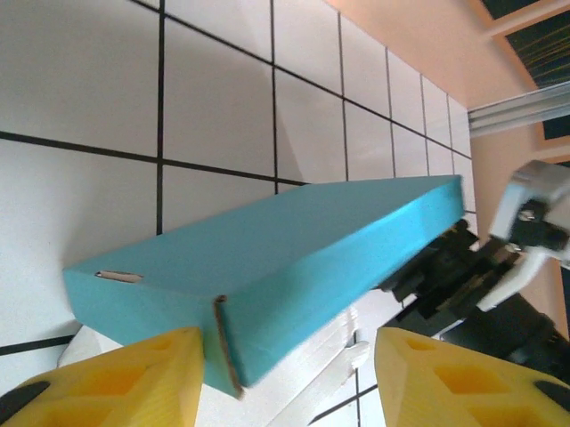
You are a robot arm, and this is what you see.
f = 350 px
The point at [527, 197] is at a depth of 17 centimetres.
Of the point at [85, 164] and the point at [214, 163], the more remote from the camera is the point at [214, 163].
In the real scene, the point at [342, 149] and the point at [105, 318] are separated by 28 centimetres, point to point.
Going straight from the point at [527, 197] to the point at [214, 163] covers 19 centimetres.
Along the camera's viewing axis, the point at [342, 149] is 36 centimetres out.
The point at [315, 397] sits 30 centimetres from the camera.
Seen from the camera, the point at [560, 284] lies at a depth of 58 centimetres.
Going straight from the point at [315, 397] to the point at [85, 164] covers 25 centimetres.
